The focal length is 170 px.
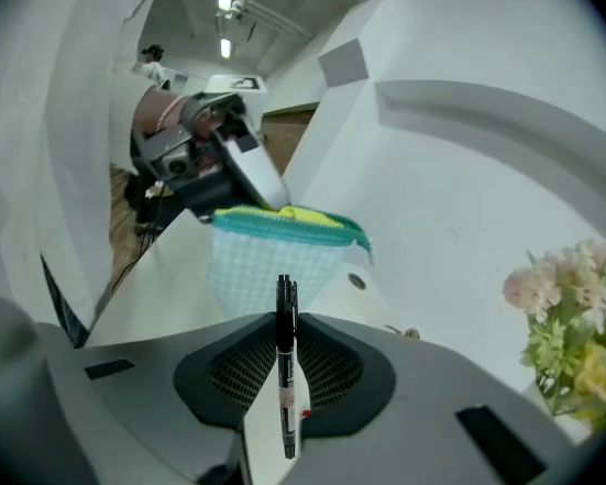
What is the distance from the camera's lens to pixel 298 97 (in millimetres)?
1224

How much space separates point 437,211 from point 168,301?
71.9cm

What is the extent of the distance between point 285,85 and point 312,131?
1634mm

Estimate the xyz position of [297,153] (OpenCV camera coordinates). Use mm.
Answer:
(-28, -543, 931)

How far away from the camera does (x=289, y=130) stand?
1.522 m

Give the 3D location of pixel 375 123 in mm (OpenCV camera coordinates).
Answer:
(361, -567, 664)

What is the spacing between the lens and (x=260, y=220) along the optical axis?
0.122 m

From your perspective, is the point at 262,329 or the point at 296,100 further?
the point at 296,100

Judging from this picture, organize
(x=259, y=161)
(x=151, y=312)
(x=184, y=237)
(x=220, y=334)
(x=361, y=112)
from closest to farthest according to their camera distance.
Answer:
(x=220, y=334), (x=259, y=161), (x=151, y=312), (x=184, y=237), (x=361, y=112)

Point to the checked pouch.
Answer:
[271, 254]

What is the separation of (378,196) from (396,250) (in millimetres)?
243

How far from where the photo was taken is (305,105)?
3.694ft

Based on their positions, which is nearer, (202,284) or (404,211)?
(202,284)

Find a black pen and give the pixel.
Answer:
(287, 371)

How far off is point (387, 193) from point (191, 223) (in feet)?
2.288

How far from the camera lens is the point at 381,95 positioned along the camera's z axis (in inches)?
22.80

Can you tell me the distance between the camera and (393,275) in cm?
57.3

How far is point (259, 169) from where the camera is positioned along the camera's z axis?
126mm

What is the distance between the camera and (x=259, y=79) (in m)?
0.148
